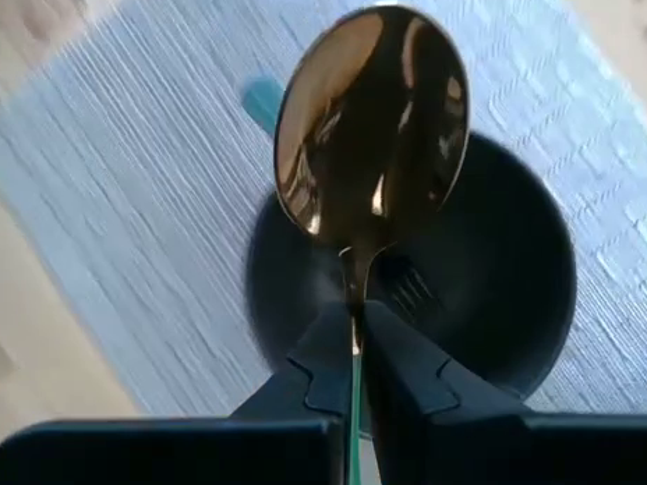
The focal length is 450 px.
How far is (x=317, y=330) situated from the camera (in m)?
0.087

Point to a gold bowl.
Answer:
(371,123)

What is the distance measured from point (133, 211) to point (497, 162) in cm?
22.4

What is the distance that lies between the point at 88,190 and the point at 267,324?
166 mm

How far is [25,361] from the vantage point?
0.304 m

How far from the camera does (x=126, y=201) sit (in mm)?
297

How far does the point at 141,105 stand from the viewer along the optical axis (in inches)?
11.65

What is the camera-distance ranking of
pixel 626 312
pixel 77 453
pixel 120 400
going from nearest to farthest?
pixel 77 453, pixel 626 312, pixel 120 400

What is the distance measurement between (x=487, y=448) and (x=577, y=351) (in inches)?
10.78

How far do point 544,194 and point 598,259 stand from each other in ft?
0.341

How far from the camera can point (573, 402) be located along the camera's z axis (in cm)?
27.5

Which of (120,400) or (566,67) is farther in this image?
(120,400)

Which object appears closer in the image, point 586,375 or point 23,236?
point 586,375

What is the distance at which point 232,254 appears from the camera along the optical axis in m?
0.290

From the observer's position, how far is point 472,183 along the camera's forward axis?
23.1 centimetres

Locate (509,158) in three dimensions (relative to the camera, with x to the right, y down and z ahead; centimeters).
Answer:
(8.2, -3.7, 20.2)

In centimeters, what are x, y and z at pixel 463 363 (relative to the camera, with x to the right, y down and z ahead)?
(7.3, 6.3, 23.7)

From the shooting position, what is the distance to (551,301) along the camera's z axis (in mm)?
208
